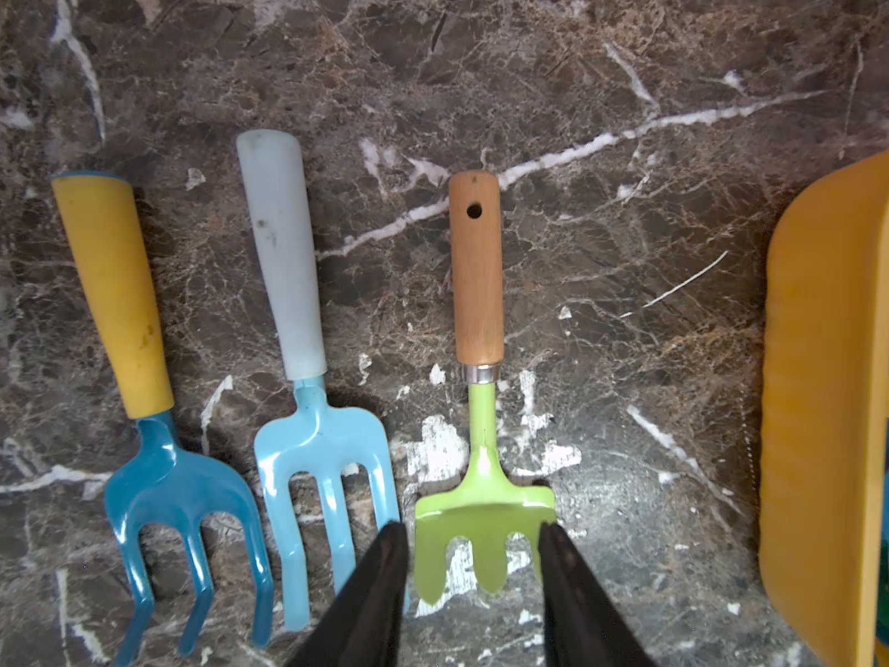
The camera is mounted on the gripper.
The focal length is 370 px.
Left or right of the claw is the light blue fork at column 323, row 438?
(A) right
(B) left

(B) left

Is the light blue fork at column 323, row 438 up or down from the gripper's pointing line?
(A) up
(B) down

(B) down

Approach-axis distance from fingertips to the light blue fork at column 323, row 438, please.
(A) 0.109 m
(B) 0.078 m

(B) 0.078 m

